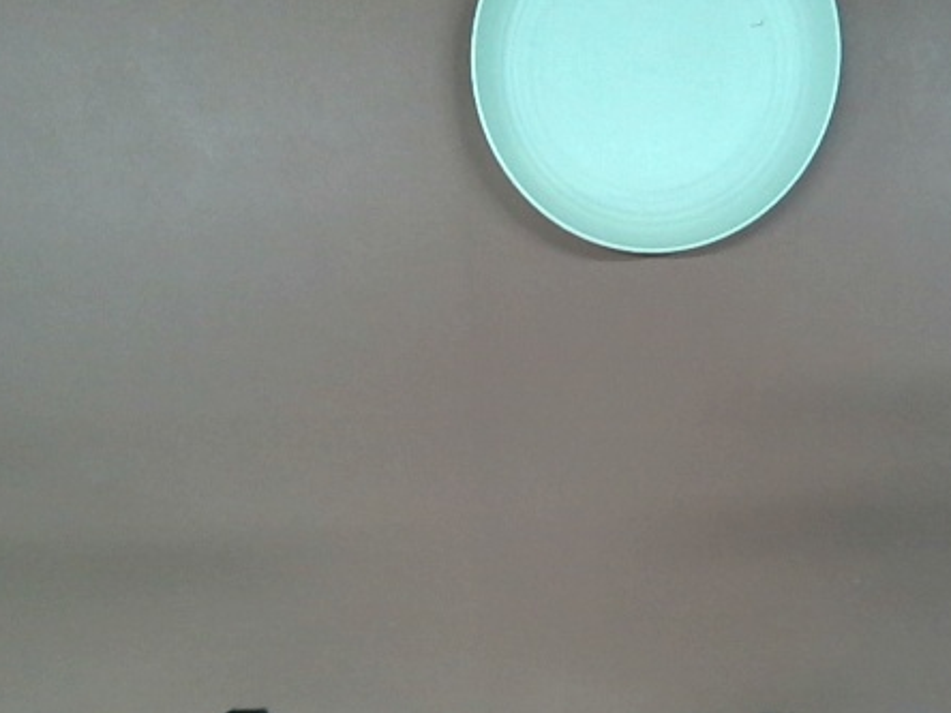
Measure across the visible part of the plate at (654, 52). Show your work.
Actual size ≈ 22.7 cm
Opposite edges: (474, 83), (836, 83)
Size in pixels = 836 - 474 = 362 px
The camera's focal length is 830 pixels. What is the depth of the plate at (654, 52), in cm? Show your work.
Depth = focal length · actual size / size in pixels = 830 · 22.7 / 362 = 52.0 cm
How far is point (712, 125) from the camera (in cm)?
53.3
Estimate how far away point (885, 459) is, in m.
0.594
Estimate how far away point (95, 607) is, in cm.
61.9
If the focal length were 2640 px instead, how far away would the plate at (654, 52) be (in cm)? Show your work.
Depth = focal length · actual size / size in pixels = 2640 · 22.7 / 362 = 165.5 cm
